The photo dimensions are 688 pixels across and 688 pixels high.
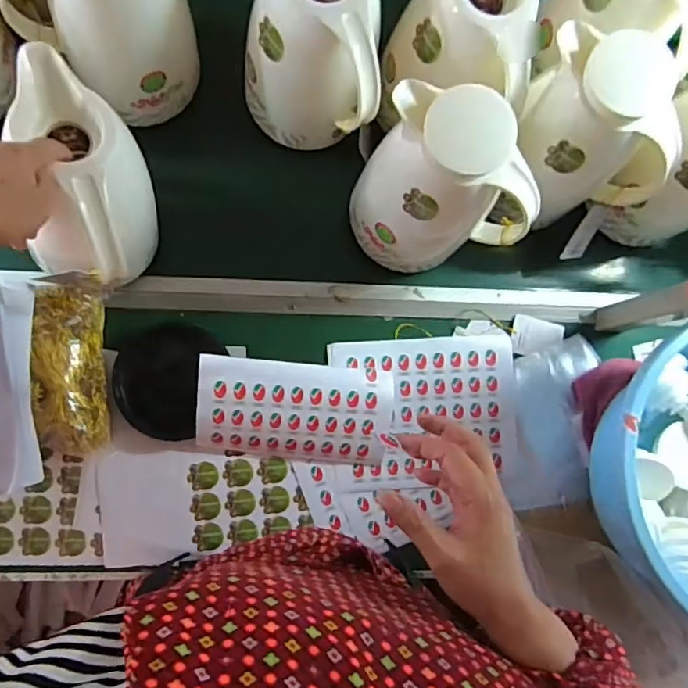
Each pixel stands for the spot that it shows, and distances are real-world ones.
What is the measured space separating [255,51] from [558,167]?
1.114 feet

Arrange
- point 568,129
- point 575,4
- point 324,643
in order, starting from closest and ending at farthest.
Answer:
point 324,643 → point 568,129 → point 575,4

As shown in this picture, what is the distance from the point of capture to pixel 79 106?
0.500 m

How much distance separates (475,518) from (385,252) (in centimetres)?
37.5

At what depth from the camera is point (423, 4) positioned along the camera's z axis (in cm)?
60.2

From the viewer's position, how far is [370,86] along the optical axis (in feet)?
1.886

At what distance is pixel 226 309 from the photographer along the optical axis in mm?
675

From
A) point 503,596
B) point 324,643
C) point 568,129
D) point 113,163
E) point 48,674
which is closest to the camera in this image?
point 48,674

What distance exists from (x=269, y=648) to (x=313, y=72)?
0.544 m

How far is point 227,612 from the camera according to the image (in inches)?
11.37

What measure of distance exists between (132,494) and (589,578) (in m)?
0.564

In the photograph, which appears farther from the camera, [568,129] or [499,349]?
[499,349]

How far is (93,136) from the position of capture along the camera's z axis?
49.6 centimetres

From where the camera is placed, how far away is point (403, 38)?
631 millimetres

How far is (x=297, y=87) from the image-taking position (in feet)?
2.029

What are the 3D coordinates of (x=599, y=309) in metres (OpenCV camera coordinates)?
(0.334, -0.038, 0.770)

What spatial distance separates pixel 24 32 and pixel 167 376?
38.2cm

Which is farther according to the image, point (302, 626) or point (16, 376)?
point (16, 376)

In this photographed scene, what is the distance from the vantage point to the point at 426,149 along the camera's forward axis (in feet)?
1.744

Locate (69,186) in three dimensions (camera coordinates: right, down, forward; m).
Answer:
(-0.232, -0.130, 0.462)

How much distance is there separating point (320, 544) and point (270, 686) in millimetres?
263

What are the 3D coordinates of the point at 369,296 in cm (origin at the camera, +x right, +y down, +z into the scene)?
(2.9, -5.5, 70.9)

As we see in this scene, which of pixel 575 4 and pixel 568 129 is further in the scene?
pixel 575 4
